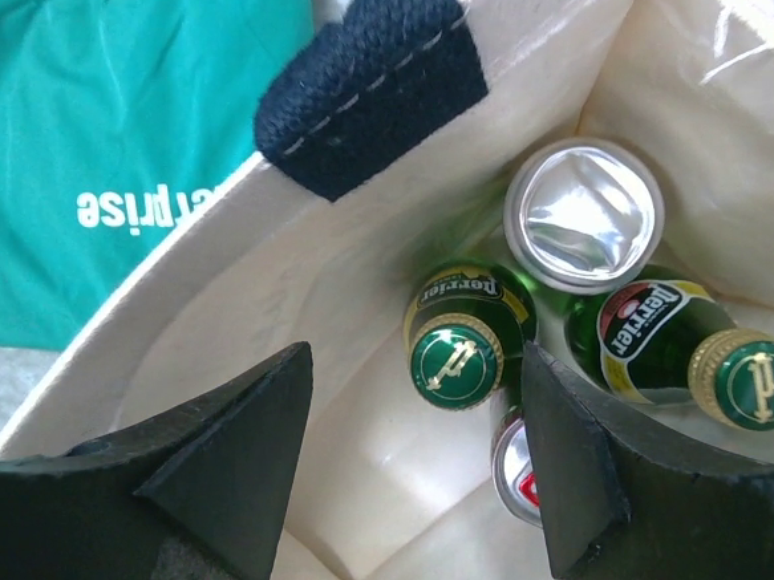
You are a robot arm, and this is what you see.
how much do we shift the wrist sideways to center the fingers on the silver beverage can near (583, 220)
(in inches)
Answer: It's 2.3 inches to the right.
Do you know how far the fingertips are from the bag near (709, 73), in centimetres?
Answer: I'd put it at 10.5 centimetres.
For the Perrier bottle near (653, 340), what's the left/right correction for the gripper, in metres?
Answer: Probably 0.085 metres to the right.
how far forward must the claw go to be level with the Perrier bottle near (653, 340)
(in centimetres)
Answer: About 2.6 centimetres.
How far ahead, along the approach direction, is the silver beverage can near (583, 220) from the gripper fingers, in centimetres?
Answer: Approx. 5.3 centimetres.
